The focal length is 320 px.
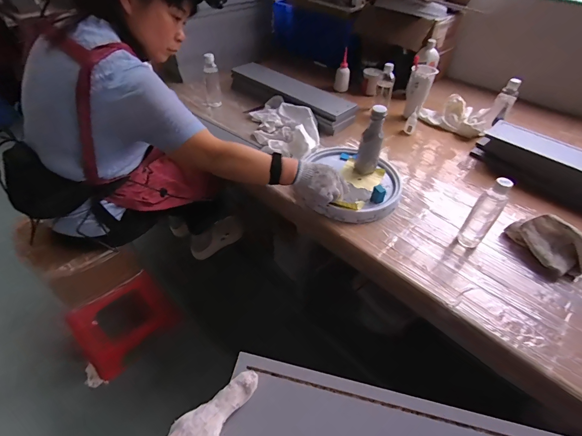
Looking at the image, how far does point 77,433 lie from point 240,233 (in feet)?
3.13

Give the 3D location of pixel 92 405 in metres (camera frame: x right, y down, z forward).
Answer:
(-0.765, 0.722, 1.220)

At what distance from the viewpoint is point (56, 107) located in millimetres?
714

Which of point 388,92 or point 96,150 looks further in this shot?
point 388,92

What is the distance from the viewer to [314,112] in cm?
118.9

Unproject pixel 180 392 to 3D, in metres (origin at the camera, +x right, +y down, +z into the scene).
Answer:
(-0.448, 0.705, 1.284)

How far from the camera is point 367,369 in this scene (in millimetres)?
1274

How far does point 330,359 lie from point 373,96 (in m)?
1.14

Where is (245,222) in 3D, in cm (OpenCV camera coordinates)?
(-23.6, 2.1, 164.9)

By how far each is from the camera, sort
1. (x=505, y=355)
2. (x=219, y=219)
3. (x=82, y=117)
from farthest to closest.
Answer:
(x=219, y=219) → (x=82, y=117) → (x=505, y=355)

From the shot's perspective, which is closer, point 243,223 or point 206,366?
point 206,366

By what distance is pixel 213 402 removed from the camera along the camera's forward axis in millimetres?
338

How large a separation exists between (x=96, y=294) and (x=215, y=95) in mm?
876

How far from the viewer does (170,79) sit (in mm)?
1470

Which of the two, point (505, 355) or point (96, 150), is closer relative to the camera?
point (505, 355)

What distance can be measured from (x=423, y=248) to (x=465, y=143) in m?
0.62

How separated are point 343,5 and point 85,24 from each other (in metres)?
1.28

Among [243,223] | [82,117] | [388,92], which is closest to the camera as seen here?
[82,117]

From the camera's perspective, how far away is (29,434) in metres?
1.22

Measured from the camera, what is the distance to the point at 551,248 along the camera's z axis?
30.14 inches

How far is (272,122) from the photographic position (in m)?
1.19

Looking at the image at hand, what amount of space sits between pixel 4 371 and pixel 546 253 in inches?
75.72

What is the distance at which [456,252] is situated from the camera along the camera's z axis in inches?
31.39
